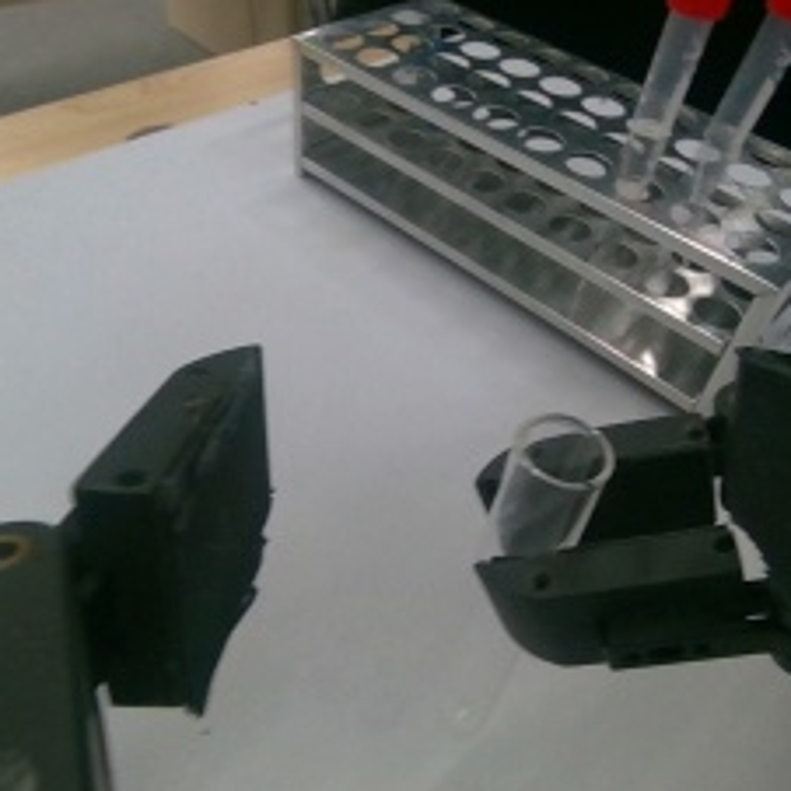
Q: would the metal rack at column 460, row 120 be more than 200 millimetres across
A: No
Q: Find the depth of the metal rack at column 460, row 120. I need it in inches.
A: 12.2 inches
